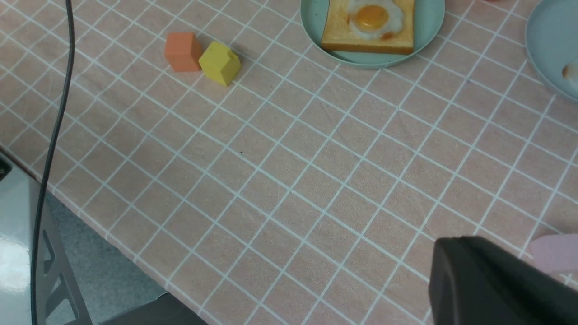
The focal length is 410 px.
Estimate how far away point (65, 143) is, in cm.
52.8
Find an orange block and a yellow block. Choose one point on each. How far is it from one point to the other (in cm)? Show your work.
Orange block: pixel (183, 48), depth ≈ 52.1 cm
Yellow block: pixel (219, 62), depth ≈ 51.0 cm
Gap in the image plane ≈ 5.2 cm
Depth gap = 52.1 − 51.0 = 1.1 cm
Distance = √(gap in the image plane² + depth gap²) = √(5.2² + 1.1²) = 5.3 cm
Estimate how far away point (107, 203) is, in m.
0.492
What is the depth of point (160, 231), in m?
0.473
